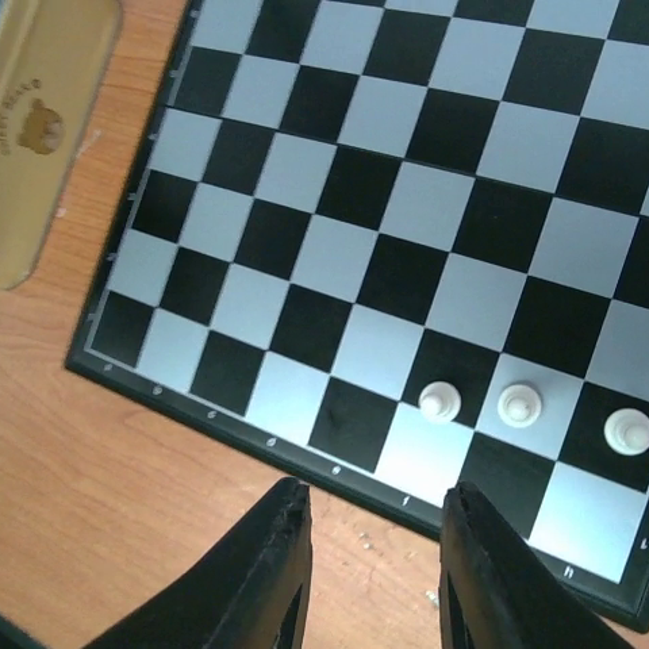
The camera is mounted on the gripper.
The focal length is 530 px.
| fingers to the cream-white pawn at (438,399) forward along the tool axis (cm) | 9.7 |
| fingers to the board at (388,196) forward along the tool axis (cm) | 15.2 |
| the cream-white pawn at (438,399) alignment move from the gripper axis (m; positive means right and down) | 0.022, 0.048 |
